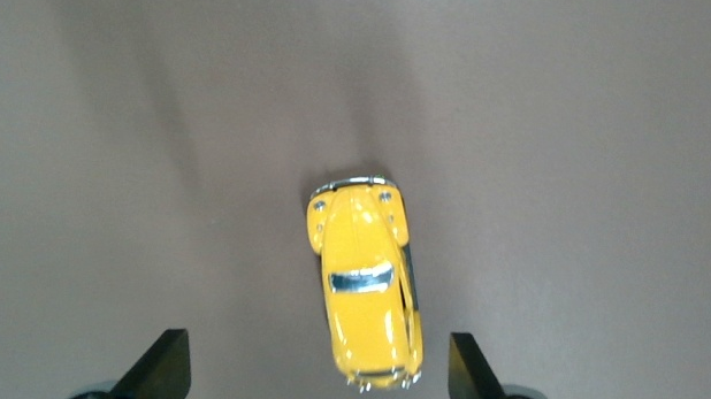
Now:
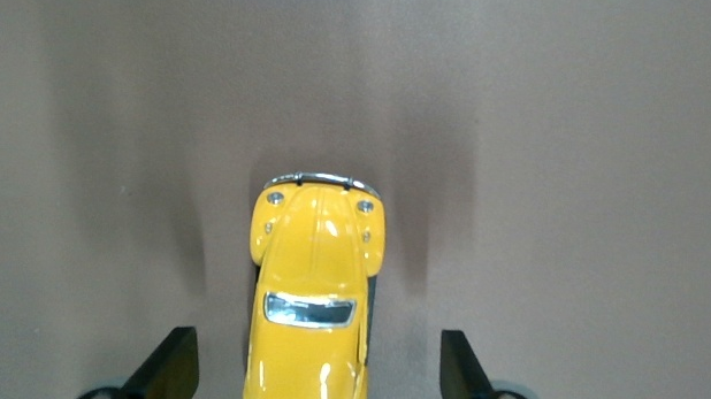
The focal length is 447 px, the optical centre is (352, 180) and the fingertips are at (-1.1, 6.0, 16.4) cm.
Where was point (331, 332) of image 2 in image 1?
[381, 292]
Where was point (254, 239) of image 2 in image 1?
[312, 238]
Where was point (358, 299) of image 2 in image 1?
[394, 265]
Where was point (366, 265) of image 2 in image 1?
[396, 238]
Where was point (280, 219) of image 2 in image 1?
[326, 219]
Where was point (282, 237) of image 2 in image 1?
[331, 232]
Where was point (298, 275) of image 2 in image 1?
[348, 256]
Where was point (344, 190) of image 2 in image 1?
[368, 187]
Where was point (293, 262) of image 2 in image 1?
[343, 248]
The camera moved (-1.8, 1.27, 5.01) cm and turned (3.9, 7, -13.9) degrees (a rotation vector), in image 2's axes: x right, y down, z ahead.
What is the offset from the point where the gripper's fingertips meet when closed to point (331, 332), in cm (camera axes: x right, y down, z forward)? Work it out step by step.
In image 1: (381, 292)
Lens distortion: small
With the camera's turn undone = (381, 292) rotated by (-3.9, -7, 13.9) degrees = (295, 322)
Shift in x = 295 - 331 = -36 px
Pixels from centre = 295 - 352 = -57 px
Depth = (focal length * move right - pixels from centre * move ahead) / shift = (447 * (-1.8) - (-57) * 5.01) / (-36) = (-804.6 - (-285.57)) / (-36) = -519.03 / (-36) = 14.4 cm
Right of the camera = (x - centre x) * depth / focal length = (331 - 352) * 14.4 / 447 = -0.7 cm
Down from the camera = (y - centre y) * depth / focal length = (332 - 180) * 14.4 / 447 = 4.9 cm
Offset = (right, down, depth) - fingertips = (-0.7, 4.9, 14.4) - (-1.1, 6.0, 16.4) = (0.4, -1.1, -2.0) cm
Between the fingers? maybe
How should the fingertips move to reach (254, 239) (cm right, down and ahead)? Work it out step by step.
In image 1: (312, 238)
Lens distortion: small
With the camera's turn undone = (312, 238) rotated by (-3.9, -7, 13.9) degrees = (239, 252)
Shift in x = 239 - 254 = -15 px
Pixels from centre = 239 - 352 = -113 px
Depth = (focal length * move right - pixels from centre * move ahead) / shift = (447 * (-1.8) - (-113) * 5.01) / (-15) = (-804.6 - (-566.13)) / (-15) = -238.47 / (-15) = 15.9 cm
Right of the camera = (x - centre x) * depth / focal length = (254 - 352) * 15.9 / 447 = -3.5 cm
Down from the camera = (y - centre y) * depth / focal length = (239 - 180) * 15.9 / 447 = 2.1 cm
Offset = (right, down, depth) - fingertips = (-3.5, 2.1, 15.9) - (-1.1, 6.0, 16.4) = (-2.4, -3.9, -0.5) cm
Between the fingers? no
